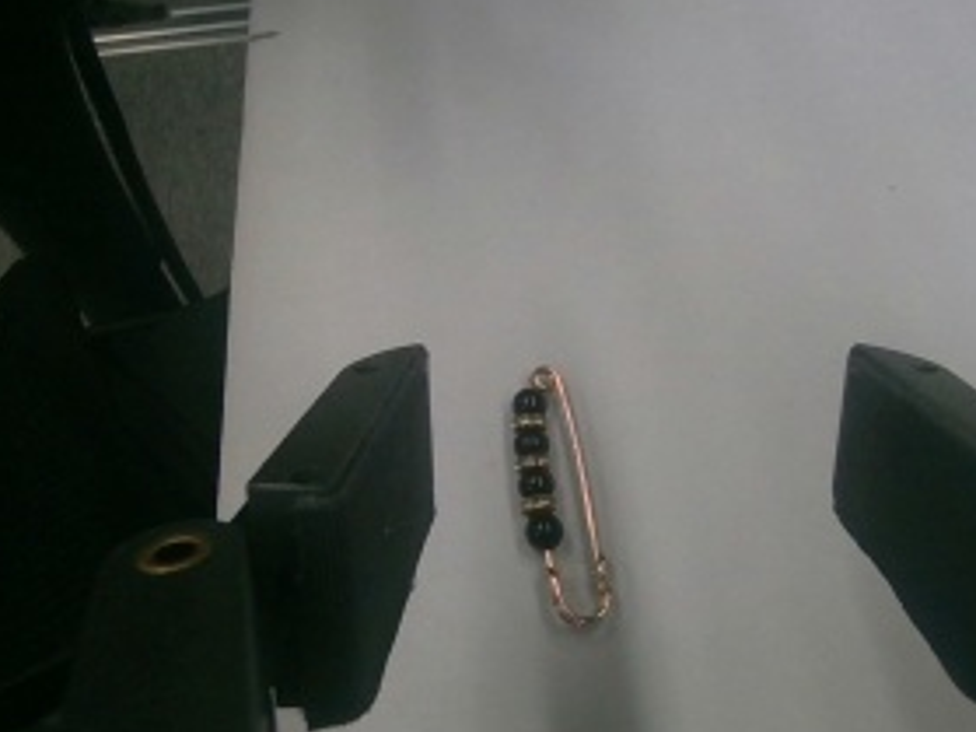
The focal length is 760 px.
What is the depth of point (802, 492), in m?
0.161
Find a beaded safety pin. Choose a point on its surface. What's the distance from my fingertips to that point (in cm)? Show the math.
Where the fingertips would meet: pixel (615, 394), depth ≈ 11.2 cm
Beaded safety pin: pixel (533, 443), depth ≈ 16.4 cm
Forward = object depth − fingertip depth = 16.4 − 11.2 = 5.2 cm
Right of the fingertips ≈ -1.3 cm
Down from the fingertips ≈ 1.4 cm
Total distance = √(forward² + right² + down²) = √(5.2² + (-1.3)² + 1.4²) = 5.5 cm
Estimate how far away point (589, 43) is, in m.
0.219
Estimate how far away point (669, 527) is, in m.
0.158
